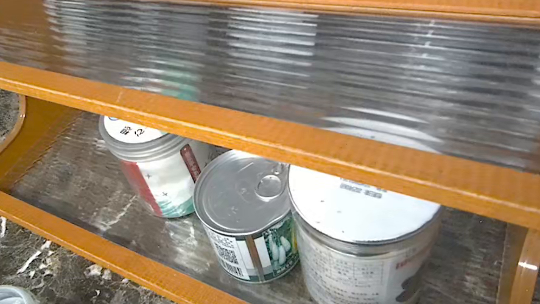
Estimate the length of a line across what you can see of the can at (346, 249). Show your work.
True span ≈ 7.1 cm
Opposite edges: (297, 236), (422, 270)
Span in the image = √((422 − 297)² + (270 − 236)²) = 130 px
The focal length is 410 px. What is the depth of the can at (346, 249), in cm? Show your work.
Distance = focal length × true span ÷ span in the image = 410 × 7.1 ÷ 130 = 22.4 cm
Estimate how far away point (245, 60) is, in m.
0.249
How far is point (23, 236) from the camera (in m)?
0.414
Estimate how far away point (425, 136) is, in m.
0.185
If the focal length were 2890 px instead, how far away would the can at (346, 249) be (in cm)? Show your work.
Distance = focal length × true span ÷ span in the image = 2890 × 7.1 ÷ 130 = 157.8 cm
